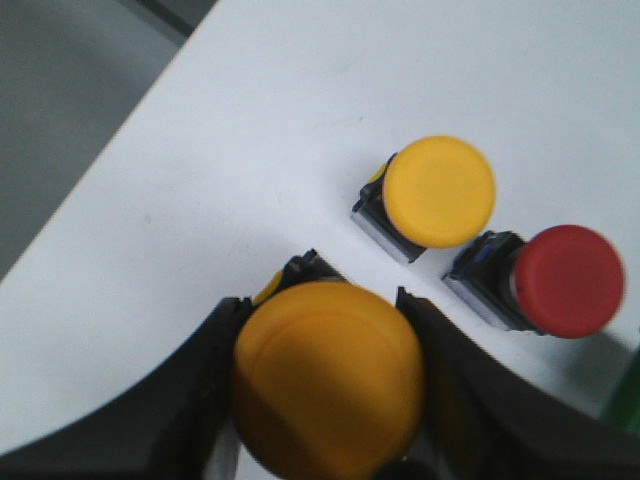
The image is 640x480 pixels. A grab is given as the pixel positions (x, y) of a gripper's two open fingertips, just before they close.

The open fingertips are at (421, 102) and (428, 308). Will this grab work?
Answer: Yes

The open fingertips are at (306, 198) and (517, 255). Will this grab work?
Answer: No

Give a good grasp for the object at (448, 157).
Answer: [[382, 135], [454, 272]]

